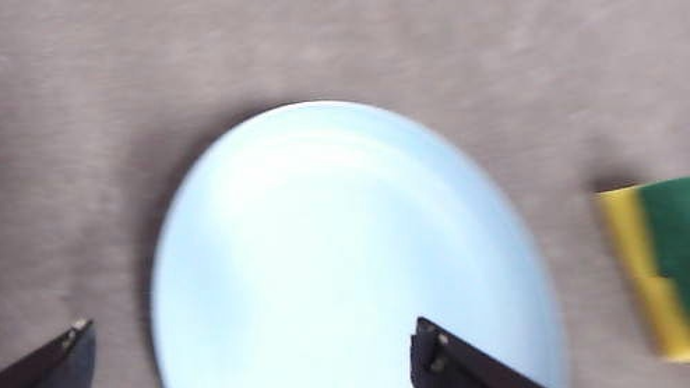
If you covered the left half of this photo with your hand, would most of the sponge still be visible? Yes.
If this image is rotated 90 degrees clockwise, would the sponge end up above or below the gripper? Below.
